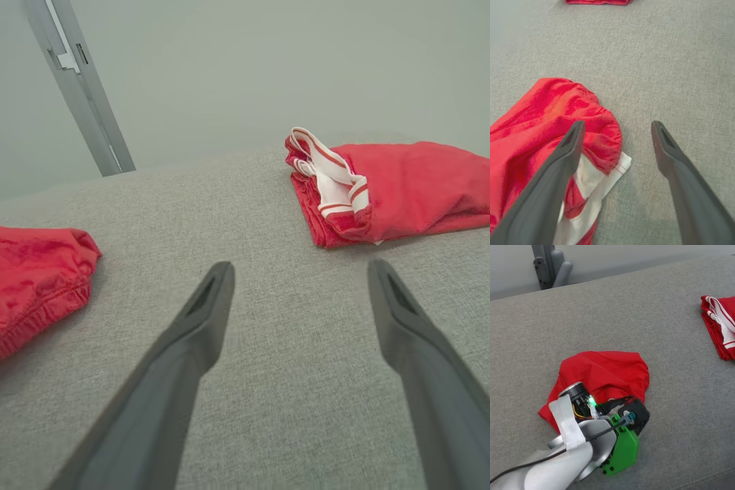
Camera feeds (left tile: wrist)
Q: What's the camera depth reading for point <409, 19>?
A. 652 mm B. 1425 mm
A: A. 652 mm
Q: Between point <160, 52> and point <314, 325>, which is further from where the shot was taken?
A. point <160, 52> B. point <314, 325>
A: A. point <160, 52>
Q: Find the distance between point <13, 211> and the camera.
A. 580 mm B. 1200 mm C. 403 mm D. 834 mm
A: C. 403 mm
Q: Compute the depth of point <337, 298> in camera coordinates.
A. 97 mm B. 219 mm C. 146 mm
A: B. 219 mm
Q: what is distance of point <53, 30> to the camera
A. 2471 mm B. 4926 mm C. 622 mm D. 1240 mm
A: C. 622 mm
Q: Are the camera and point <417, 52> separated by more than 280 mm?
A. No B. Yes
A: B. Yes
